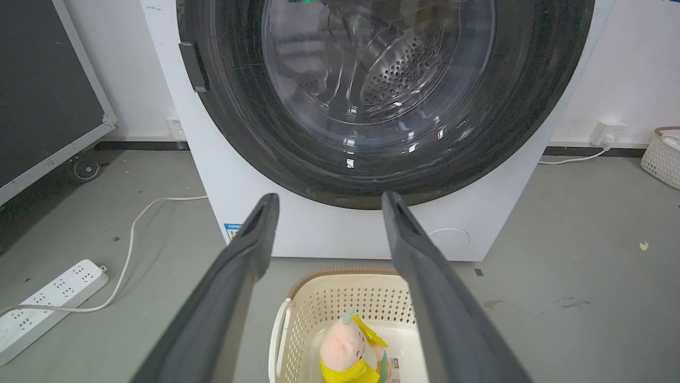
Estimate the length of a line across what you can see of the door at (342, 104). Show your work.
Physical span ~ 47.4 cm
Opposite edges: (204, 104), (555, 104)
Apparent span = 555 - 204 = 351 px
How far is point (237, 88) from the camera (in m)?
0.359
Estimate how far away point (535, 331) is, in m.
0.508
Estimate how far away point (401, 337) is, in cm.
49.7
